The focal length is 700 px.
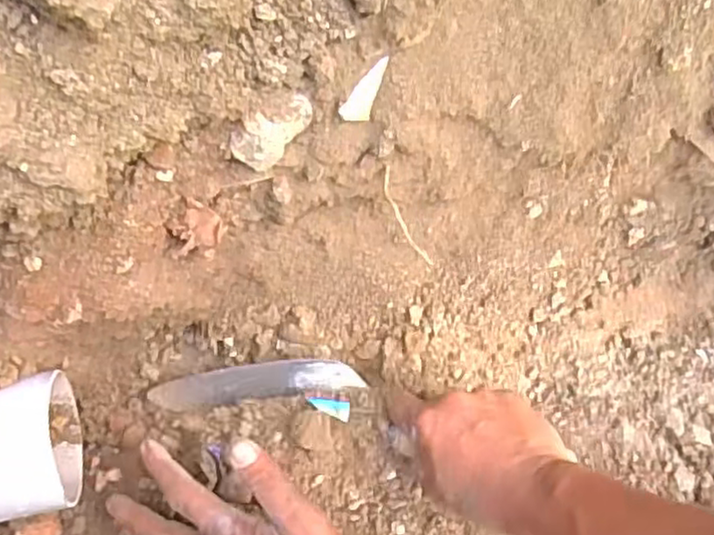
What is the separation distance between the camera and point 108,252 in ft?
1.227

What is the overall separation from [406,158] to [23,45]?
225mm

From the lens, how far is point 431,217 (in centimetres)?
49.4

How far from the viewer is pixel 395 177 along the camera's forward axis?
1.437 feet

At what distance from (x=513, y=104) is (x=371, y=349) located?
223 millimetres

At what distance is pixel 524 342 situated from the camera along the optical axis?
0.583 metres

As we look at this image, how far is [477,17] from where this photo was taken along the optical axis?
1.206ft

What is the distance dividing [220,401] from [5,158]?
27.0 centimetres

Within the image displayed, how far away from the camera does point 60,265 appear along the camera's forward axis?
368 mm

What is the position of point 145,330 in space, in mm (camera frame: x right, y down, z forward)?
(-142, 43, 467)

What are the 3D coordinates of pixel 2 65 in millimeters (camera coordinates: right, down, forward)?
(-137, -78, 269)

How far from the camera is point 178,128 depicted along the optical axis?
32.9 cm

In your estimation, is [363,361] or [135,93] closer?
[135,93]

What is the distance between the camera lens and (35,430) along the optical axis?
1.354 ft

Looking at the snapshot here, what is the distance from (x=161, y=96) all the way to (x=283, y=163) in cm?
9.2

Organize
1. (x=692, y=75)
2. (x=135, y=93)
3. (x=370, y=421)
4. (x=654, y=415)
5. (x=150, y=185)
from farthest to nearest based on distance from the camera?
1. (x=654, y=415)
2. (x=370, y=421)
3. (x=692, y=75)
4. (x=150, y=185)
5. (x=135, y=93)

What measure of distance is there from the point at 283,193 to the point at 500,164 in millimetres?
148

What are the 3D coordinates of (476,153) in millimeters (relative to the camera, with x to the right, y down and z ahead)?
(76, -73, 442)

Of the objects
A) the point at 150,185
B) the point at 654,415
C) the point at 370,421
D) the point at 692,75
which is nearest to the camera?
the point at 150,185

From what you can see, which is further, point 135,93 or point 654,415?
point 654,415

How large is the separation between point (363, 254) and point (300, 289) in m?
0.053

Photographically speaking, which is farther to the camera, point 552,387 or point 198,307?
point 552,387

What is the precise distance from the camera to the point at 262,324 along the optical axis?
51.0cm
